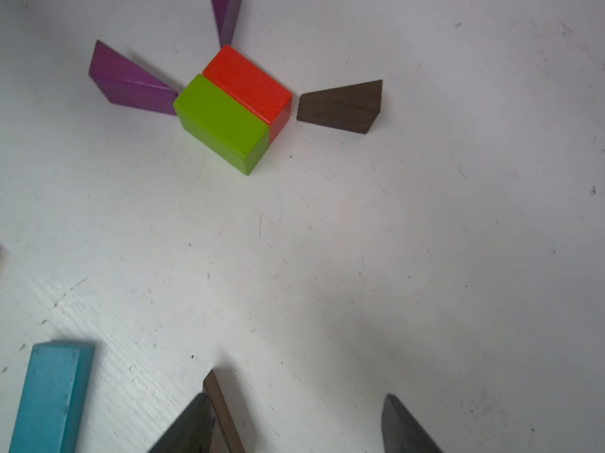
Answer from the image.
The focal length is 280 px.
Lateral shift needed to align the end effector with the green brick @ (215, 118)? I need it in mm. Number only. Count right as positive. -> -52
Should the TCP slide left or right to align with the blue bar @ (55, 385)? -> left
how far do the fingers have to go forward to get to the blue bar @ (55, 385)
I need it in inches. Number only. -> 2.2
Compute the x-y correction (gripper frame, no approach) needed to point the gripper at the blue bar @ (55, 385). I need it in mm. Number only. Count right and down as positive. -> [-144, 59]
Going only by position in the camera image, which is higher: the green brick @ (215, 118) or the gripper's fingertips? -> the green brick @ (215, 118)
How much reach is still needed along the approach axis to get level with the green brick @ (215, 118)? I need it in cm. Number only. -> 14.9
